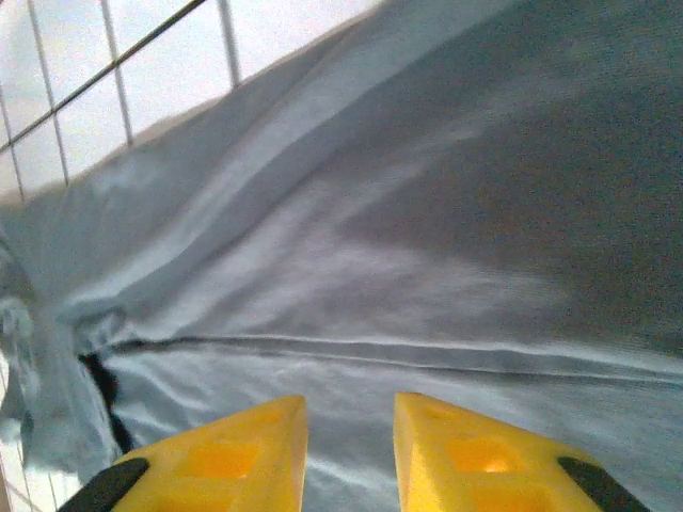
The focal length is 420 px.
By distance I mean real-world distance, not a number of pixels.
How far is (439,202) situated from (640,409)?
0.081 m

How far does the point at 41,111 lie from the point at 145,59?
0.154 meters

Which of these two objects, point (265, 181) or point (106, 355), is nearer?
point (265, 181)

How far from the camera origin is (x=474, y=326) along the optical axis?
0.451 feet

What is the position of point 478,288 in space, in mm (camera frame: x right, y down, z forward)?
(44, 9, 135)

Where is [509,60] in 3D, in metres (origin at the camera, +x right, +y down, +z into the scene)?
(0.048, -0.057, 0.118)

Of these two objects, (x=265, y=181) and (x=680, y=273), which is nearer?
(x=680, y=273)

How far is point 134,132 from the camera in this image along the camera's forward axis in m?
0.242

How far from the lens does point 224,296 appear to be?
0.202 meters

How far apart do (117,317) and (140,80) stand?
0.143 meters

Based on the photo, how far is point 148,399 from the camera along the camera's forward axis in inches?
10.61

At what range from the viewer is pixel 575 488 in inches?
2.18

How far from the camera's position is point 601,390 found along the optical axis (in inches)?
4.63

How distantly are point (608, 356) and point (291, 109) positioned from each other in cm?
13.0

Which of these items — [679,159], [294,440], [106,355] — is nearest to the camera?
[294,440]

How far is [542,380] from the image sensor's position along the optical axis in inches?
5.00

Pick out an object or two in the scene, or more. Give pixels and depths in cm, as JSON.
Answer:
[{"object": "cloth", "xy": [427, 245], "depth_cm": 14.3}]

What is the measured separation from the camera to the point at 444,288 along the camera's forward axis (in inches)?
5.58
